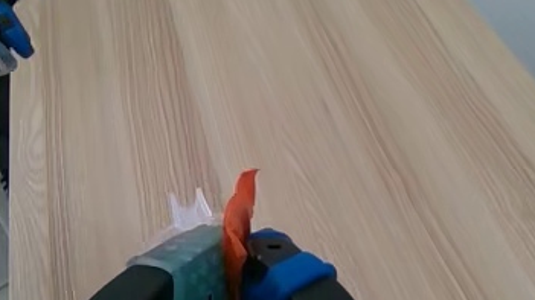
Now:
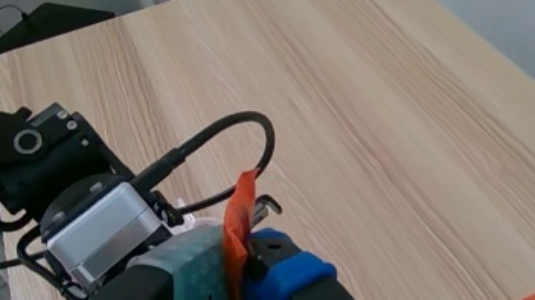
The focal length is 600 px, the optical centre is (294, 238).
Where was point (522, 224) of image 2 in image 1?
out of view
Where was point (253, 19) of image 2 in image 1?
[297, 5]
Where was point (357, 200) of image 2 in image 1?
[374, 216]
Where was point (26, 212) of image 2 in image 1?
moved
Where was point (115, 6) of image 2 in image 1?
out of view
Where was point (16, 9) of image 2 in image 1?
out of view
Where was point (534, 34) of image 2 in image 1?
out of view
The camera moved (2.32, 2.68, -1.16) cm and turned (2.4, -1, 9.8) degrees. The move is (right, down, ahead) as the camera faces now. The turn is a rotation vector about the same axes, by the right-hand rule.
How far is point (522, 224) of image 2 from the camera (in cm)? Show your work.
In image 1: out of view, so can't triangulate
Depth ≈ 54.5 cm
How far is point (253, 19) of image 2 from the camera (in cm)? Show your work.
In image 1: (297, 5)
Lens distortion: small
Without the rotation = (297, 5) rotated by (-2.4, 1, -9.8) degrees = (270, 35)
Parallax in x = 270 - 253 = 17 px
Pixels from centre = 270 - 294 = -24 px
Depth = (focal length × move right - pixels from centre × move ahead) / parallax = (600 × 2.32 - (-24) × (-1.16)) / 17 = (1392 - 27.84) / 17 = 1364.16 / 17 = 80.2 cm
